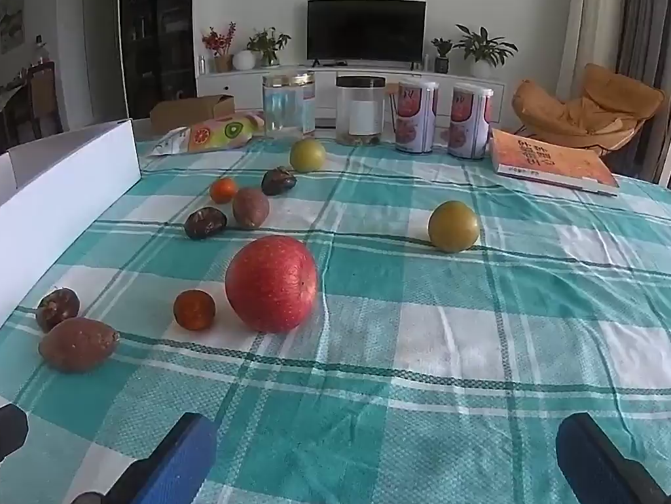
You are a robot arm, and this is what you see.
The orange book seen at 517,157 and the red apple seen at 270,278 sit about 47 centimetres from each other.
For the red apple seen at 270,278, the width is 6 centimetres.
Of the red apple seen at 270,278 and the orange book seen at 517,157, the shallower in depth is the red apple.
